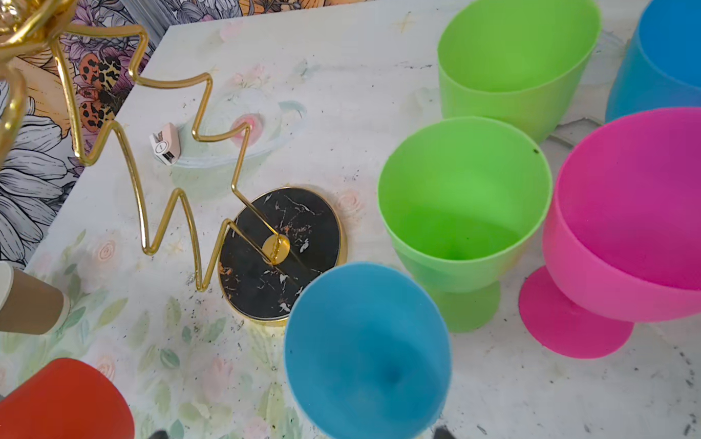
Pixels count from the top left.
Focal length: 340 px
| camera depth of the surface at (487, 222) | 26 centimetres |
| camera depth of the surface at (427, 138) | 22 centimetres |
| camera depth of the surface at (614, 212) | 23 centimetres |
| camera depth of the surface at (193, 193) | 48 centimetres |
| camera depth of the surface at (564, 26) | 24 centimetres |
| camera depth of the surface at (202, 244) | 44 centimetres |
